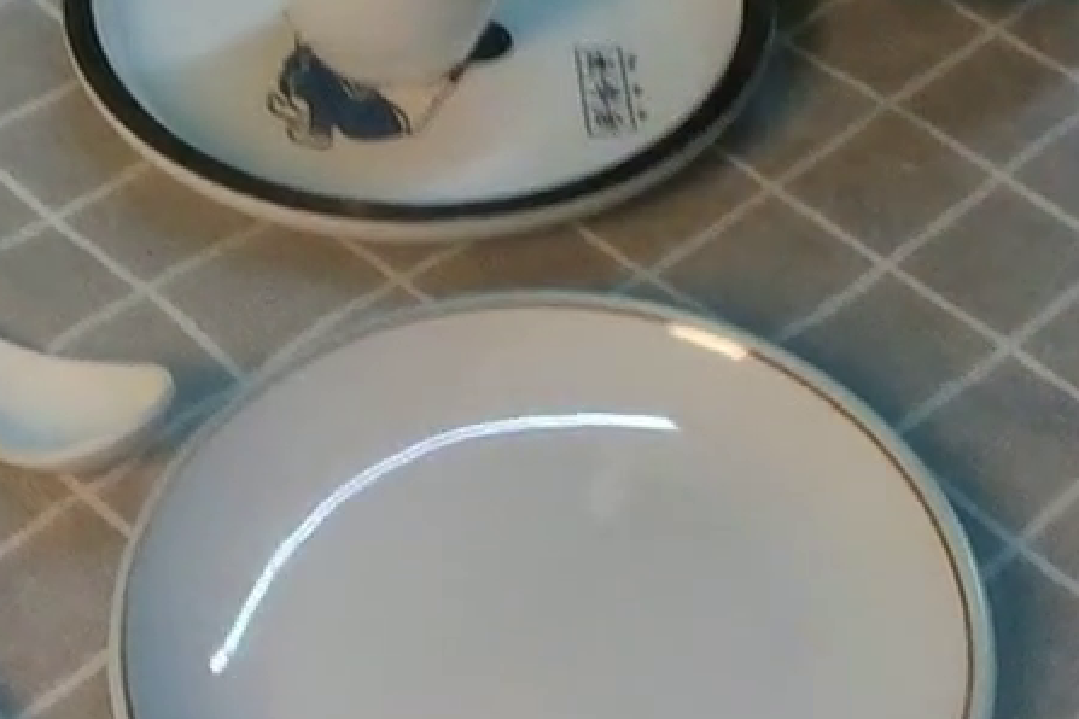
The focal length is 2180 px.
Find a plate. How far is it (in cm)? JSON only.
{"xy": [549, 671], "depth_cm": 46.0}
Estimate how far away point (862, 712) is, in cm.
45.2
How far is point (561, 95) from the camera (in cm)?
58.2
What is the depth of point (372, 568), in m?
0.475
